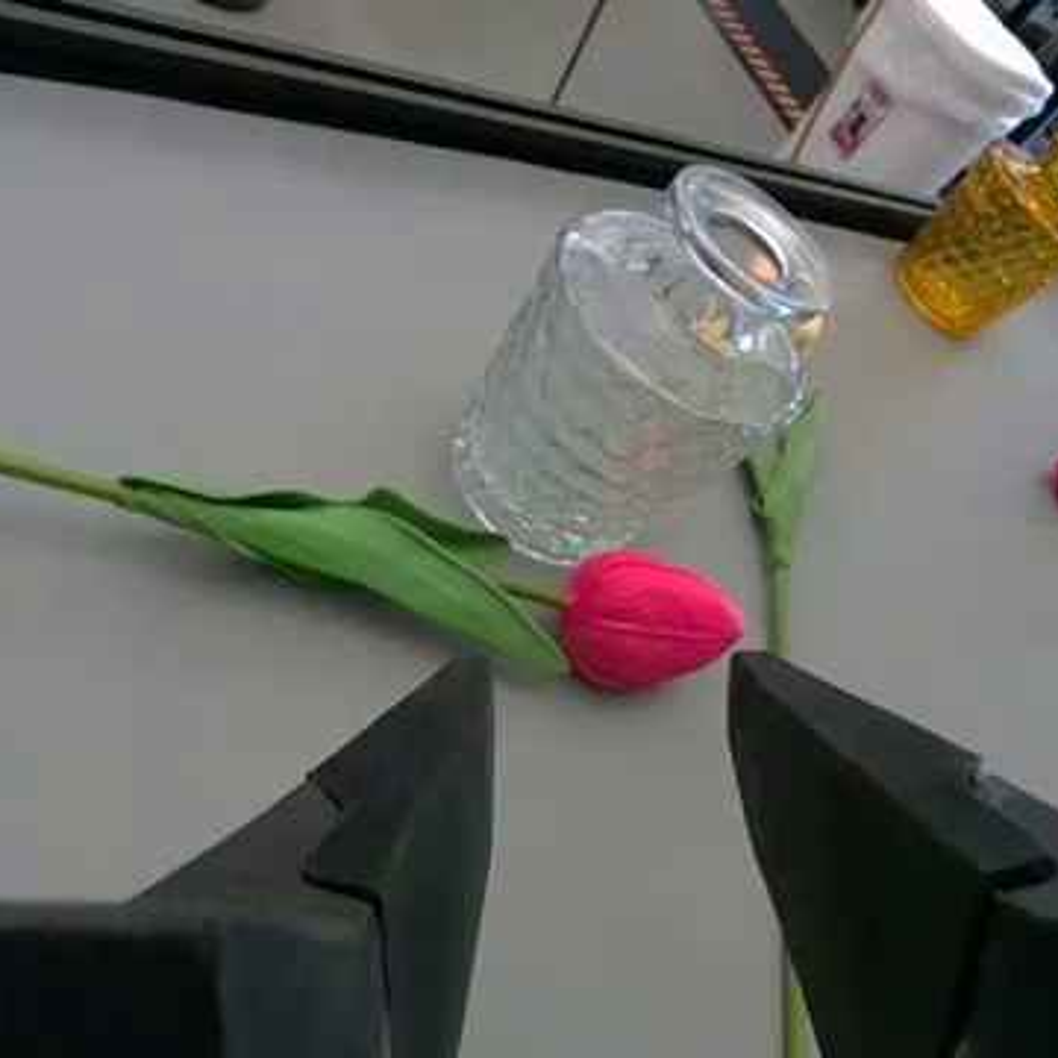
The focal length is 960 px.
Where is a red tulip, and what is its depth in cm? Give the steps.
Position in the image: (653, 621)
Opposite edges: (559, 641), (722, 590)
Size in the image = sqrt((722 - 559)^2 + (641 - 590)^2) = 171 px
Actual size: about 4.5 cm
Distance = focal length * actual size / size in the image = 960 * 4.5 / 171 = 25.3 cm
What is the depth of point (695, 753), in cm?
25.8
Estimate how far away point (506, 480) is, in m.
0.257
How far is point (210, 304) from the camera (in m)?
0.258
